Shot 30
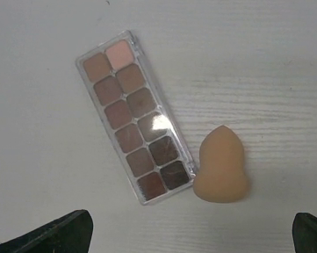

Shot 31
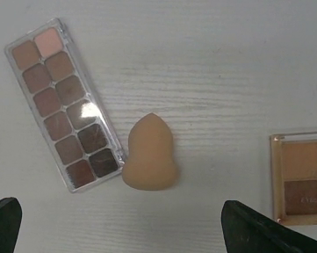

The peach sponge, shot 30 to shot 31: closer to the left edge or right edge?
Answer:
left edge
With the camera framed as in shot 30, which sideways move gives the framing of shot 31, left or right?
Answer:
right
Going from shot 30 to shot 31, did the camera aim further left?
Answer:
no
